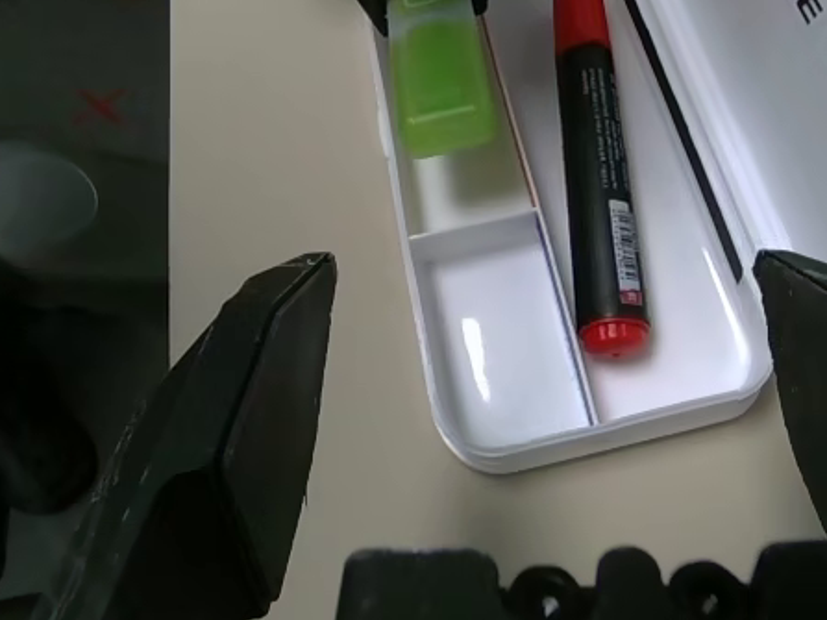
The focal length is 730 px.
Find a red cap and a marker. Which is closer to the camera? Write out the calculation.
Red cap: pixel (581, 23), depth: about 22.4 cm
Marker: pixel (605, 250), depth: about 18.9 cm
Compare the depths: 18.9 < 22.4
Closer: marker
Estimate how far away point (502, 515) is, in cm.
17.5
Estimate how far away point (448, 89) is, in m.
0.189
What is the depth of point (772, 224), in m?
0.184
